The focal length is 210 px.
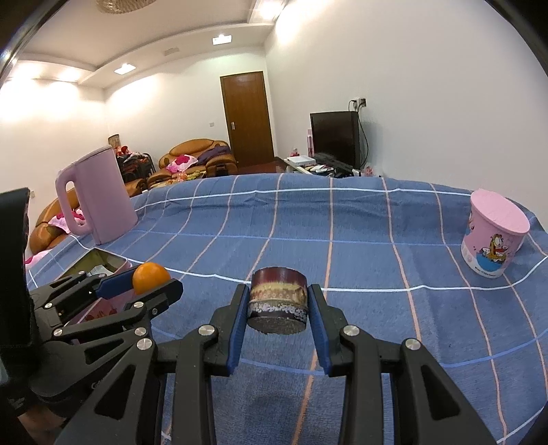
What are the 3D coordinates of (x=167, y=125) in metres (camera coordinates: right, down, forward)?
(-2.193, -2.231, 3.417)

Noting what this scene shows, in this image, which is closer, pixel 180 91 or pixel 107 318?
pixel 107 318

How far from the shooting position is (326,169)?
1732mm

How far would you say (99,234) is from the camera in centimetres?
36.7

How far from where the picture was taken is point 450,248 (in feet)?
0.737

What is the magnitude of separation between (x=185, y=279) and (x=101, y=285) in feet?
0.421

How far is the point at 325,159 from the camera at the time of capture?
6.004 ft

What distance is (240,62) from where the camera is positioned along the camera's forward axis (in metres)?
3.183

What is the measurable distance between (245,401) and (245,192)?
1.037 ft

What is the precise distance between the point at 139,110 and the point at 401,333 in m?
4.910

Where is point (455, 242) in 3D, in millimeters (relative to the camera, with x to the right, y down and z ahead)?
(269, 11, 230)

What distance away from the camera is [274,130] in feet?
13.357

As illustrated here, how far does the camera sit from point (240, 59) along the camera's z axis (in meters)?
3.139

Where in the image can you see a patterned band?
[278,298]

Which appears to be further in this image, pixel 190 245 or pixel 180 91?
pixel 180 91

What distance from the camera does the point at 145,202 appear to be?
1.534ft

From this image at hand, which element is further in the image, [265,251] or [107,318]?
[265,251]

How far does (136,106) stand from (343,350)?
4.935m
